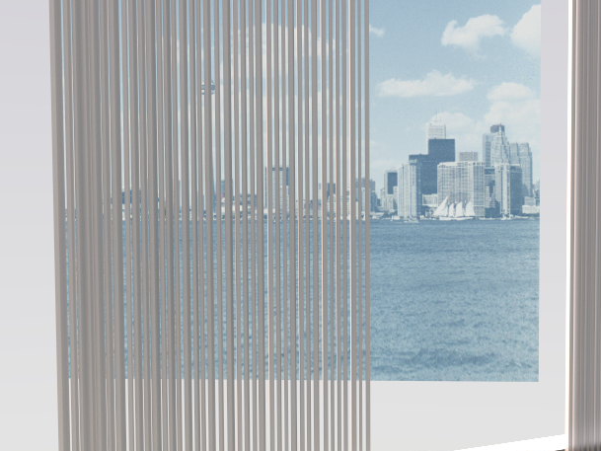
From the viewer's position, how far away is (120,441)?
273 cm

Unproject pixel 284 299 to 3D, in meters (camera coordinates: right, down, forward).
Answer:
(-0.05, 0.25, 2.98)

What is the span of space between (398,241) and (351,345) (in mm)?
29283

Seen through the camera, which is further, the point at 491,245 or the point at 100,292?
the point at 491,245

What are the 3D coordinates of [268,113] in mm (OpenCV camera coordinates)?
(-106, -372, 2946)

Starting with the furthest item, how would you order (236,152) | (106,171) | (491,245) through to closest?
1. (491,245)
2. (236,152)
3. (106,171)

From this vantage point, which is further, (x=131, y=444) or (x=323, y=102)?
(x=323, y=102)

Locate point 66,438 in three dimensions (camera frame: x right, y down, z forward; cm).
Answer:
(-72, 66, 268)

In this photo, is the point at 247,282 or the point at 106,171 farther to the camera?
the point at 247,282

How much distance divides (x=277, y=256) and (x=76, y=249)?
2.21 feet

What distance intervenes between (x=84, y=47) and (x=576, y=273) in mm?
2117

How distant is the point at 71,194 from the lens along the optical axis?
8.75ft

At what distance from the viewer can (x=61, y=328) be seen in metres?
2.65

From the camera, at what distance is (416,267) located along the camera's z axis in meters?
32.2

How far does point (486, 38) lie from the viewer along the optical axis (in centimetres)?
3190

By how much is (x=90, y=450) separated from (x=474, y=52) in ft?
101

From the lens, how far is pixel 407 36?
32.1 metres

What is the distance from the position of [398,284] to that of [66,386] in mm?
29901

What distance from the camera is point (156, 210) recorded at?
2.81 m

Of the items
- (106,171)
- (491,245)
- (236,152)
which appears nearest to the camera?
(106,171)

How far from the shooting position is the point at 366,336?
312 cm

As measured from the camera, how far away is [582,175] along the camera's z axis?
3.57m

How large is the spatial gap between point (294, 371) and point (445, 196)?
29580 mm
